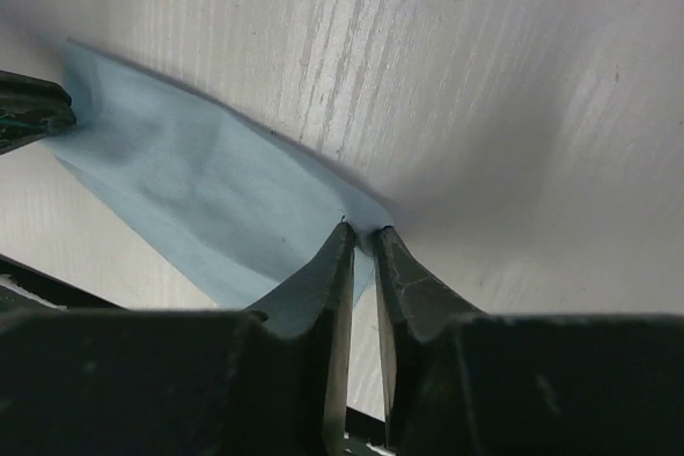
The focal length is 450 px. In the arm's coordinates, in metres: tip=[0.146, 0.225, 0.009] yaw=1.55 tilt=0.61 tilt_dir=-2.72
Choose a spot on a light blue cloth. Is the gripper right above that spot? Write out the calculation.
Light blue cloth: pixel (237, 207)
Going straight down, the gripper lands at: (366, 228)
Offset right in the image ≈ -0.049 m
Offset up in the image ≈ 0.001 m
Image right, in the arm's axes = (cos(yaw), sin(yaw)) = (cos(1.55), sin(1.55)) = (0.021, 1.000)
Image up, in the arm's axes = (-sin(yaw), cos(yaw)) = (-1.000, 0.021)
Move = offset right × image right + offset up × image up = -0.049 × (0.021, 1.000) + 0.001 × (-1.000, 0.021) = (-0.002, -0.049) m
Target = tip + move = (0.146, 0.225) + (-0.002, -0.049) = (0.144, 0.176) m
Distance to move = √((-0.002)² + (-0.049)²) = 0.049 m
Lined up (within 0.02 m)? 0.049 ≥ 0.02, so no
